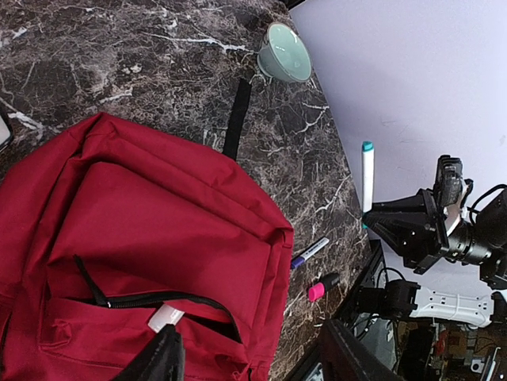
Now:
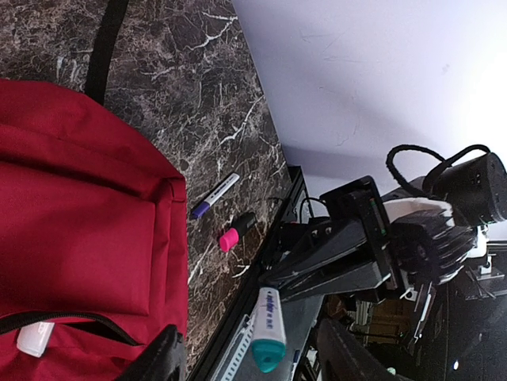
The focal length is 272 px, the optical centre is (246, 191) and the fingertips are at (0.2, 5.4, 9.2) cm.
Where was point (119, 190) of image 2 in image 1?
[246, 230]
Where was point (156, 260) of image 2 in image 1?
[264, 289]
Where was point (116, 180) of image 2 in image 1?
[244, 223]
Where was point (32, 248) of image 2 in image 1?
[182, 256]
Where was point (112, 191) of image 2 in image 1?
[242, 230]
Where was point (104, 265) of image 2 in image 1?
[229, 281]
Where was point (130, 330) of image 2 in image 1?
[240, 331]
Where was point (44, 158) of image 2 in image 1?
[198, 197]
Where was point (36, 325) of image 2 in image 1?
[171, 310]
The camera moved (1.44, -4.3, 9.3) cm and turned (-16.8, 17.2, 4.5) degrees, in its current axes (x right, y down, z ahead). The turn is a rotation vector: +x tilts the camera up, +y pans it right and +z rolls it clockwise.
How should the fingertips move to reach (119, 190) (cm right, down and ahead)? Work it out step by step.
Same point in image 1: (246, 230)
Lens distortion: too large to triangulate
Depth ≈ 22.9 cm
Right of the camera ≈ -11.6 cm
Down from the camera ≈ -0.1 cm
Offset = (right, down, depth) - fingertips = (-11.6, -0.1, 22.9) - (0.2, 5.4, 9.2) = (-11.8, -5.5, 13.7) cm
Between the fingers? no
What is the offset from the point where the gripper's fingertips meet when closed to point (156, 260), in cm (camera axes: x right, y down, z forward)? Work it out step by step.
Same point in image 1: (264, 289)
Lens distortion: small
Without the rotation = (264, 289) rotated by (16.8, -17.2, -4.5) degrees = (186, 208)
Disparity in y = 208 - 260 = -52 px
Pixels from centre = 208 - 191 = 17 px
Depth = (focal length * move down - pixels from centre * move ahead) / disparity = (272 * (-4.3) - 17 * 9.3) / (-52) = (-1169.6 - 158.1) / (-52) = -1327.7 / (-52) = 25.5 cm
Right of the camera ≈ -9.0 cm
Down from the camera ≈ 6.9 cm
Offset = (right, down, depth) - fingertips = (-9.0, 6.9, 25.5) - (0.2, 5.4, 9.2) = (-9.2, 1.5, 16.3) cm
Between the fingers? no
